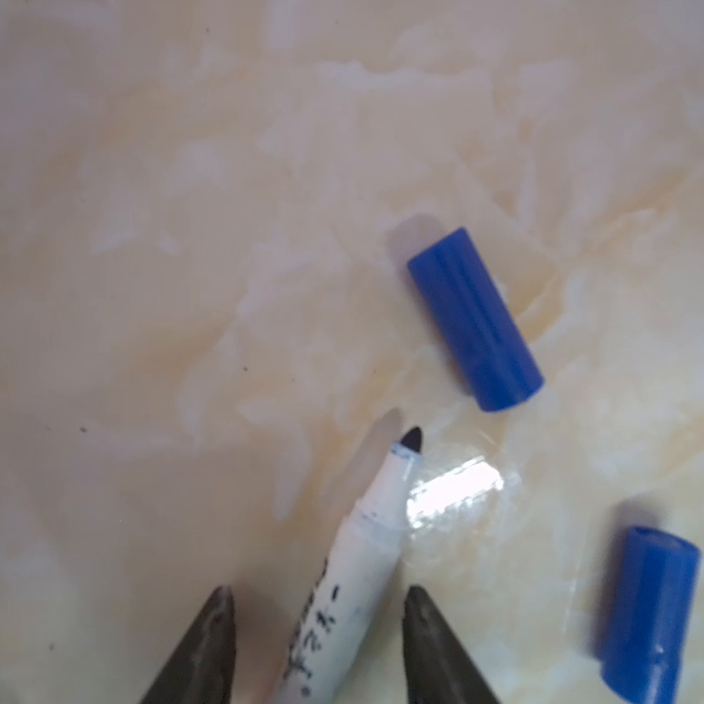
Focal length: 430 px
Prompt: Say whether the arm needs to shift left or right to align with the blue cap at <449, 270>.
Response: right

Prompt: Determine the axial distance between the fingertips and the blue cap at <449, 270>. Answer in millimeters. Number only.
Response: 22

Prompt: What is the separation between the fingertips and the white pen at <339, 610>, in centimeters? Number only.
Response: 1.1

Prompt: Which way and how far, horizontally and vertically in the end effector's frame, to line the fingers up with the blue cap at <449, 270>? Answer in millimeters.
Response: 27 right; 66 up

